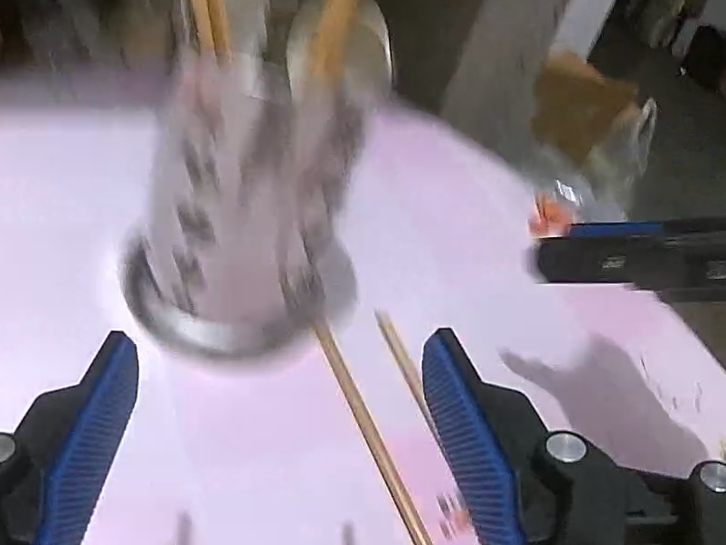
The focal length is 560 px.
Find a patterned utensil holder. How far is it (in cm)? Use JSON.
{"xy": [235, 266], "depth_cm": 25.5}
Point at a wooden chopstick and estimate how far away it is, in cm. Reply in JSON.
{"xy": [411, 520], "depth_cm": 24.0}
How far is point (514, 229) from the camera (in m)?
0.443
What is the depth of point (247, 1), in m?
0.244
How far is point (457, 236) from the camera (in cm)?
42.0
